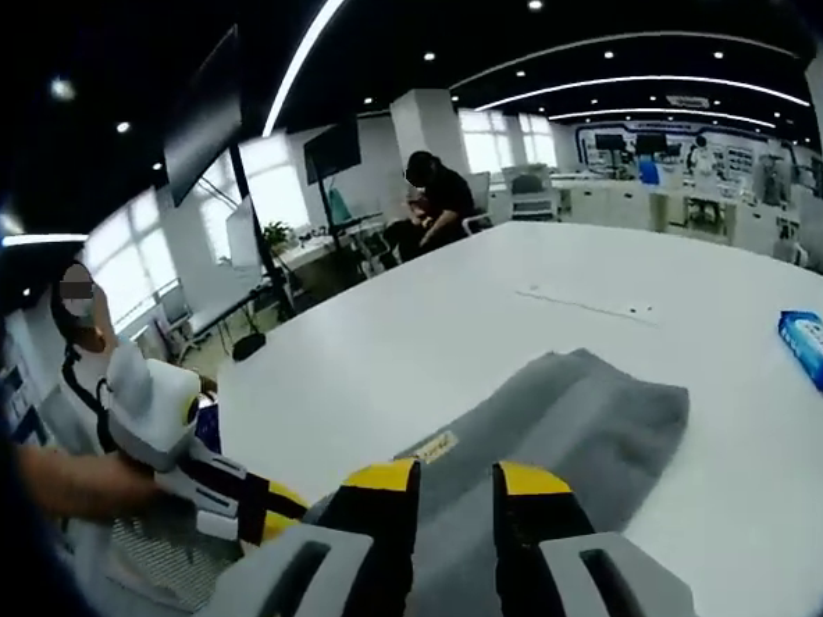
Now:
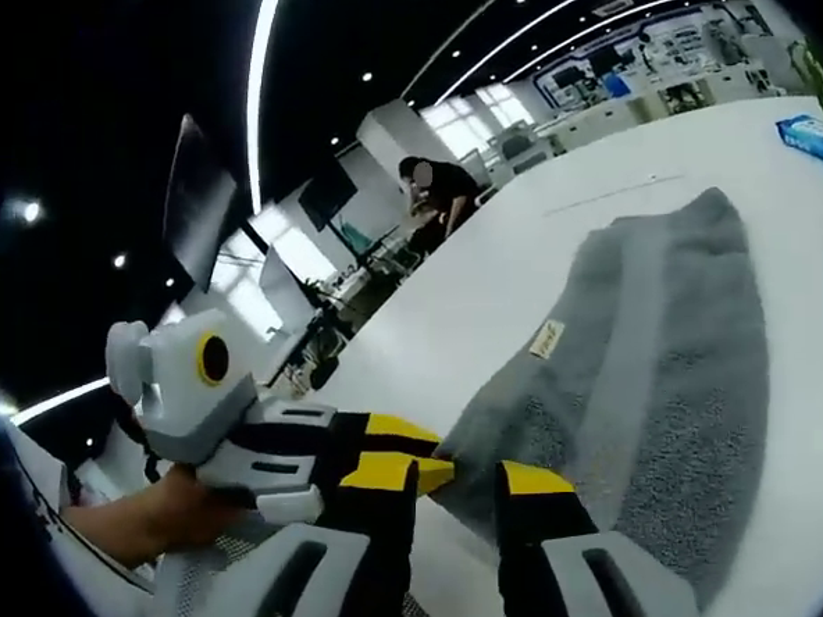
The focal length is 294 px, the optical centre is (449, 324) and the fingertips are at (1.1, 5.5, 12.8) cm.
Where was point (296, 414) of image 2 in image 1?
[222, 463]
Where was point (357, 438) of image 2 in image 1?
[263, 495]
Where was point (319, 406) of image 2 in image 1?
[236, 463]
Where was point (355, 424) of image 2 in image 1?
[260, 483]
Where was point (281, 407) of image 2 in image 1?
[211, 455]
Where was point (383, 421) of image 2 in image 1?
[278, 487]
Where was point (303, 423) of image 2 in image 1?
[226, 470]
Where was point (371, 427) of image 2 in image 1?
[271, 488]
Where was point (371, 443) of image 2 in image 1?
[271, 500]
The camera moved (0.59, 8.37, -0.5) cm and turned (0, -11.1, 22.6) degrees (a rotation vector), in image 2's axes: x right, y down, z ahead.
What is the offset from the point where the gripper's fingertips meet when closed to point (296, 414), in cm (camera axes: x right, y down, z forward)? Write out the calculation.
Same point in image 1: (222, 463)
Lens distortion: too large to triangulate
Estimated depth ≈ 15.0 cm
Right of the camera ≈ -9.0 cm
Down from the camera ≈ 5.3 cm
Offset = (right, down, depth) - fingertips = (-9.0, 5.3, 15.0) - (1.1, 5.5, 12.8) = (-10.1, -0.2, 2.2) cm
Between the fingers? no
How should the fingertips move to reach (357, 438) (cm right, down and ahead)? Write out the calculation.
Same point in image 1: (263, 495)
Lens distortion: too large to triangulate
Estimated depth ≈ 14.1 cm
Right of the camera ≈ -4.8 cm
Down from the camera ≈ 6.0 cm
Offset = (right, down, depth) - fingertips = (-4.8, 6.0, 14.1) - (1.1, 5.5, 12.8) = (-5.9, 0.5, 1.3) cm
Between the fingers? no
